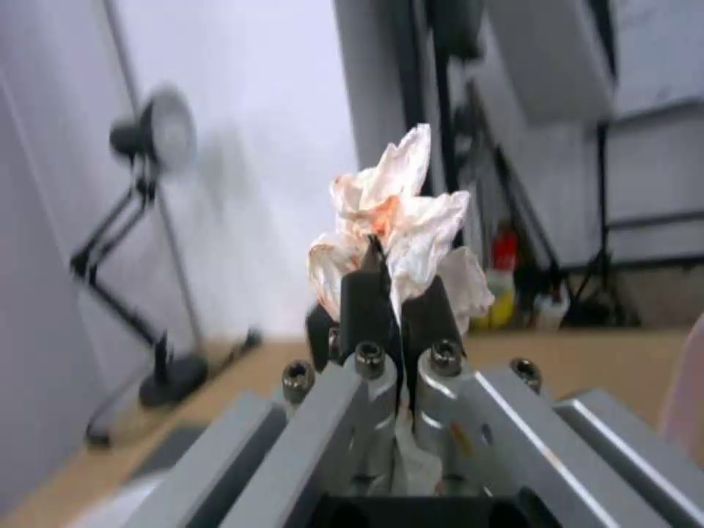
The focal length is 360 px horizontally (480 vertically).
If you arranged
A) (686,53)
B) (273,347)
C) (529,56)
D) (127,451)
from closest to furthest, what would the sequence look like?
(127,451), (273,347), (529,56), (686,53)

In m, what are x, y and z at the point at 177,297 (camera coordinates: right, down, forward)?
(-0.458, 0.069, 0.916)

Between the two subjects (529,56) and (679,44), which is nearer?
(529,56)

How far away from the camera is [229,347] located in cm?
89.1

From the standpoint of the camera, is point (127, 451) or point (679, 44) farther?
point (679, 44)

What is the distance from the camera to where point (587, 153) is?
8.058ft

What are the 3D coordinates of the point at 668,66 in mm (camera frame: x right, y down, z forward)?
(1845, -861, 2086)

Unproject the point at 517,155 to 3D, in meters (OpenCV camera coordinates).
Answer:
(1.208, -0.590, 2.637)

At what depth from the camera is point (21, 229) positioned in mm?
925

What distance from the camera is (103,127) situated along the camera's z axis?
866 millimetres

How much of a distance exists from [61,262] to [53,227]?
76 mm

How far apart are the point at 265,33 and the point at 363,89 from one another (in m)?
0.206

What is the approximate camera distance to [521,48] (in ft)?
4.944

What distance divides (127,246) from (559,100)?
1.674m

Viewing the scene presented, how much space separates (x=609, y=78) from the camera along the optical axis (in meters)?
1.315

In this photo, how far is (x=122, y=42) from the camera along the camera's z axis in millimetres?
825

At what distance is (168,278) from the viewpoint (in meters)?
0.909

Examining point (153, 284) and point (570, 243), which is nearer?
point (153, 284)

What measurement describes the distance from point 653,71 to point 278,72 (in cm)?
246.4

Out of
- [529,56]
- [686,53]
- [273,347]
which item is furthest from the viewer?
[686,53]

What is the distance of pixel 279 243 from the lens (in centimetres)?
80.2

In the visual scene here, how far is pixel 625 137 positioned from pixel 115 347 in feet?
9.672

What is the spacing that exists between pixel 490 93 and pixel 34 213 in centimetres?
256.3
